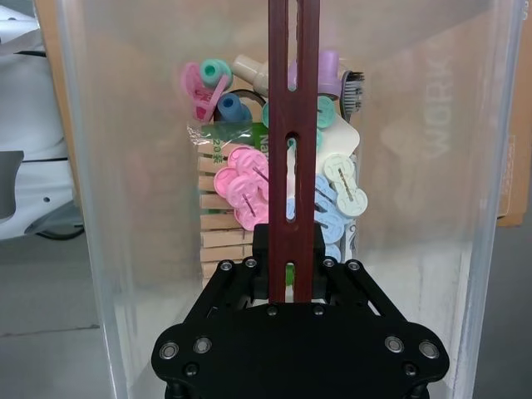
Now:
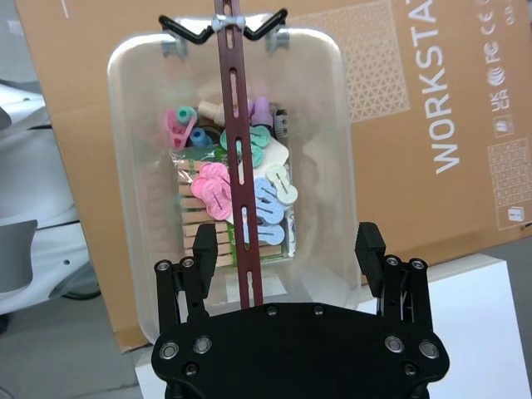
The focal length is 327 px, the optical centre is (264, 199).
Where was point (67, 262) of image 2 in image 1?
[47, 199]
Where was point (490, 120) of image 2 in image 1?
[488, 113]
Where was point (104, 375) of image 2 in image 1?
[75, 314]
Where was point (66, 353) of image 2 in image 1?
[37, 290]
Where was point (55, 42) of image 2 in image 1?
out of view
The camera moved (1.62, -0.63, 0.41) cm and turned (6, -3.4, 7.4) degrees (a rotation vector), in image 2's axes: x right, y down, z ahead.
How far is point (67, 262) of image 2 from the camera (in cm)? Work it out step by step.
Match in image 1: (47, 199)
Lens distortion: small
Without the rotation = (47, 199) rotated by (-6, 3.4, -7.4) degrees = (76, 259)
Disparity in x = 76 - 67 = 9 px, too small to triangulate
Depth by eye ~ 64.4 cm
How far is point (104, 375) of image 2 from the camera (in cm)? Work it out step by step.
Match in image 1: (75, 314)
Lens distortion: small
Without the rotation = (75, 314) rotated by (-6, 3.4, -7.4) degrees = (111, 373)
Disparity in x = 111 - 104 = 7 px, too small to triangulate
Depth by eye ~ 92.4 cm
